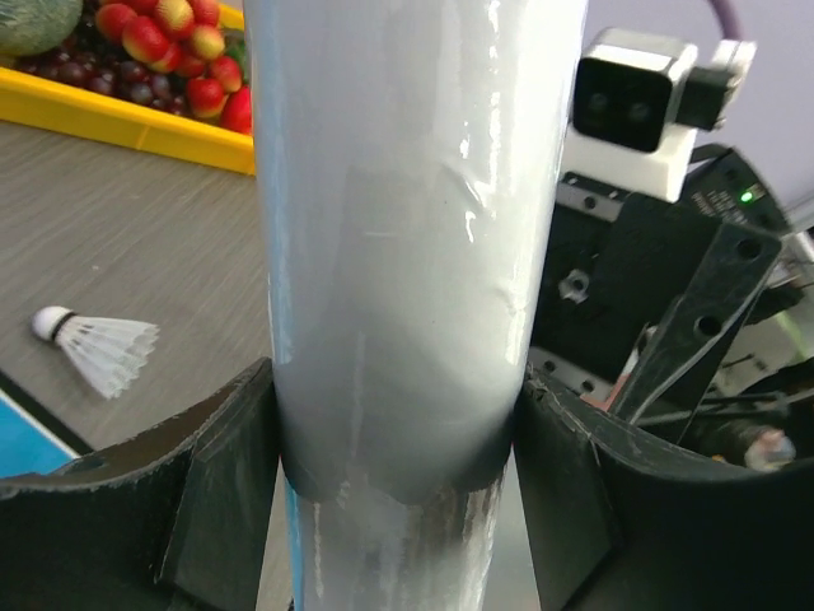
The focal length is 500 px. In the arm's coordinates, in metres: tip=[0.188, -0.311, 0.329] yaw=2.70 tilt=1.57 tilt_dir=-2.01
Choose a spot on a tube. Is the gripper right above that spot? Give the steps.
Tube: pixel (411, 117)
Going straight down, the gripper lands at: (123, 569)
Offset right in the image: about -0.049 m (measured parallel to the ground, though from here the point appears right of the landing spot)
Offset up in the image: about -0.010 m (measured parallel to the ground, though from here the point appears above the landing spot)
Image right, in the arm's axes = (cos(yaw), sin(yaw)) = (cos(2.70), sin(2.70)) = (-0.904, 0.427)
Image up, in the arm's axes = (-sin(yaw), cos(yaw)) = (-0.427, -0.904)
Move = offset right * image right + offset up * image up = -0.049 * (-0.904, 0.427) + (-0.010) * (-0.427, -0.904) = (0.049, -0.012) m
Target = tip + move = (0.188, -0.311) + (0.049, -0.012) = (0.237, -0.323) m
Length of the move = sqrt(0.049^2 + (-0.012)^2) = 0.050 m
Lined up (within 0.02 m)? 0.050 >= 0.02, so no
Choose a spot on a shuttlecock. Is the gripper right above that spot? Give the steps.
Shuttlecock: pixel (108, 349)
Going straight down, the gripper lands at: (123, 569)
Offset right in the image: about -0.066 m
Offset up in the image: about 0.127 m
Image right, in the arm's axes = (cos(yaw), sin(yaw)) = (cos(2.70), sin(2.70)) = (-0.904, 0.427)
Image up, in the arm's axes = (-sin(yaw), cos(yaw)) = (-0.427, -0.904)
Move = offset right * image right + offset up * image up = -0.066 * (-0.904, 0.427) + 0.127 * (-0.427, -0.904) = (0.005, -0.143) m
Target = tip + move = (0.188, -0.311) + (0.005, -0.143) = (0.193, -0.454) m
Length of the move = sqrt(0.005^2 + (-0.143)^2) = 0.143 m
Lined up (within 0.02 m)? 0.143 >= 0.02, so no
